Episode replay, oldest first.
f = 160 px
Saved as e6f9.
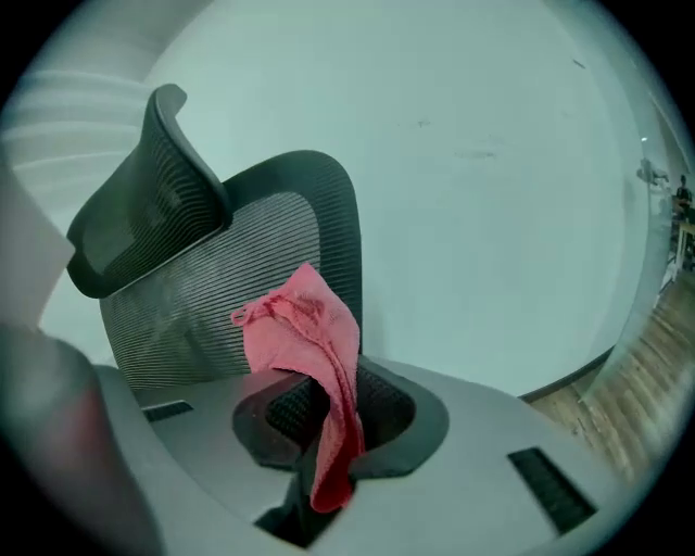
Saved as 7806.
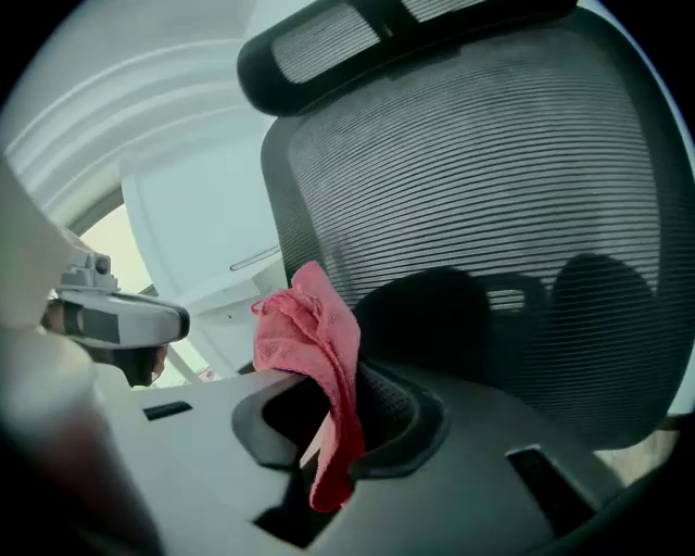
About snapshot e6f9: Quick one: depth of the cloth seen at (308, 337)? 9.5 cm.
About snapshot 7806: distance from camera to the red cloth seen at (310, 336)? 9.4 cm.
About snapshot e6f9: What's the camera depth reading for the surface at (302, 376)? 7.5 cm.
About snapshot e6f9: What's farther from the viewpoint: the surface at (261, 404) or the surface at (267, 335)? The surface at (267, 335).
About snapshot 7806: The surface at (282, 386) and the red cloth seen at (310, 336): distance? 3.4 cm.
